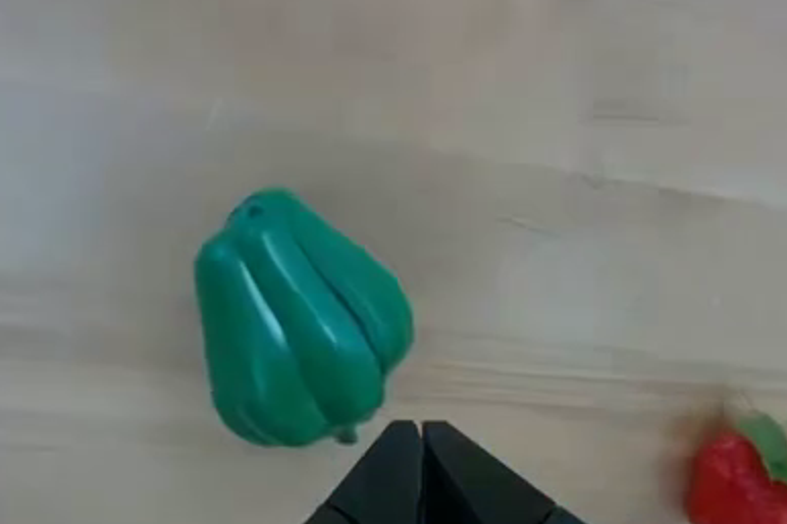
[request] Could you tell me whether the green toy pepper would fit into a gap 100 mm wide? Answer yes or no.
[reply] Yes.
